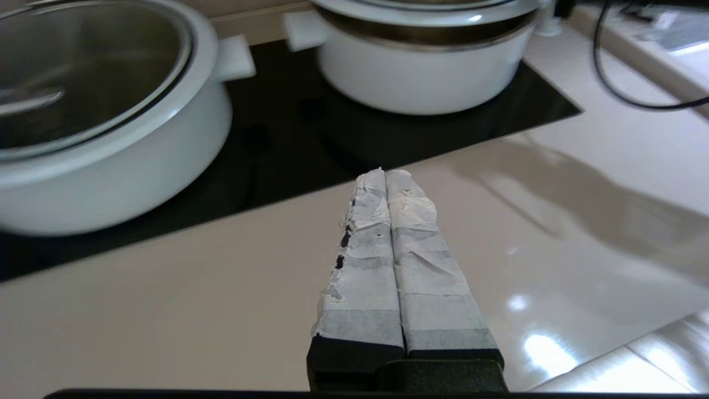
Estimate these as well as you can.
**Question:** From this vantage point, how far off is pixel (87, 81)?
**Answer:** 18.2 in.

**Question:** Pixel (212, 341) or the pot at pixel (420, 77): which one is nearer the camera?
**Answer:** Pixel (212, 341).

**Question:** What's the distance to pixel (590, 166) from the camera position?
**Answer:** 18.1 in.

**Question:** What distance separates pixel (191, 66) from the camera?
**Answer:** 15.8 in.

